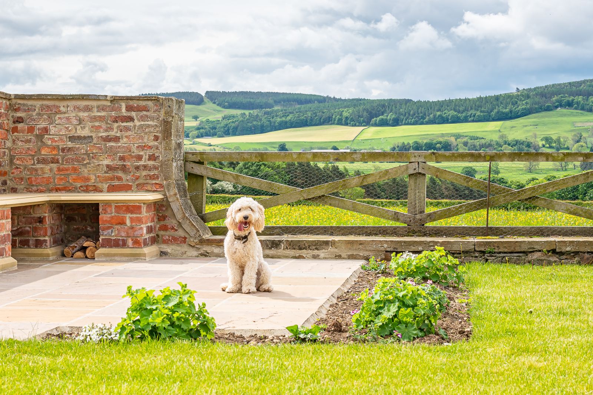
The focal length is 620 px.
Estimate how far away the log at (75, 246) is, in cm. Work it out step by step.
Endpoints: (64, 255), (86, 237)
Real span ~ 37.1 cm
Apparent span = sqrt((86 - 64)**2 + (255 - 237)**2) = 28 px
Distance from the camera = focal length * real span / apparent span = 620 * 37.1 / 28 = 821.5 cm
